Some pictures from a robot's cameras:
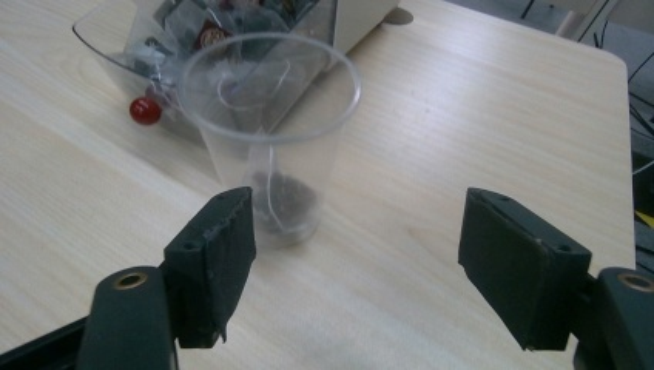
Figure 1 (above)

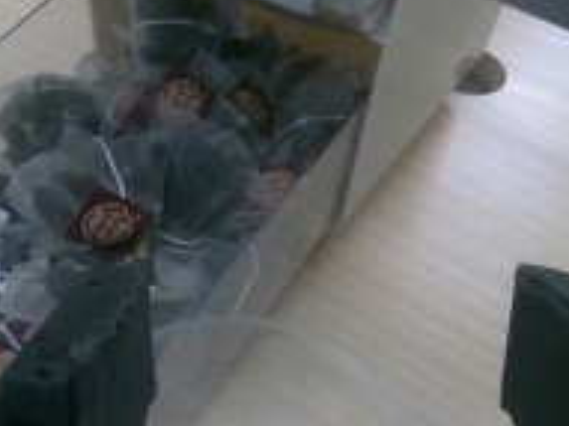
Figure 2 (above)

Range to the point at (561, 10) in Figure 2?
1.774 meters.
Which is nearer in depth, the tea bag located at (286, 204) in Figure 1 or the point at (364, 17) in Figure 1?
The tea bag located at (286, 204) in Figure 1.
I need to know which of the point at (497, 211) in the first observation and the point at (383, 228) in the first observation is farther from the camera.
The point at (383, 228) in the first observation.
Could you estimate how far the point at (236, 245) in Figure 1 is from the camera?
0.083 meters.
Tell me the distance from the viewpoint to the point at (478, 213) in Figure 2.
0.299 meters.
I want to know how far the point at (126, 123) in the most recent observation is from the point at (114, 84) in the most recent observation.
0.024 meters.
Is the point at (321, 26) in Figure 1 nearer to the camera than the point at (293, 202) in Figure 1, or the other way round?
The point at (293, 202) in Figure 1.
